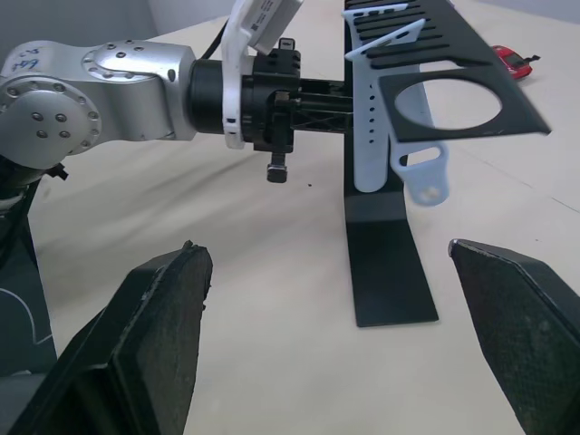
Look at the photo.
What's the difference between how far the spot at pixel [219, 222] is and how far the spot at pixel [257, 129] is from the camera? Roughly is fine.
The spot at pixel [219, 222] is 0.09 m farther back.

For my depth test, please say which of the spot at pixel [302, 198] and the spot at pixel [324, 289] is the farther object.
The spot at pixel [302, 198] is the more distant one.

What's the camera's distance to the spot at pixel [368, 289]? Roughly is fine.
I'd say 0.25 m.

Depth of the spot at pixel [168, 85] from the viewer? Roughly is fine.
About 0.21 m from the camera.

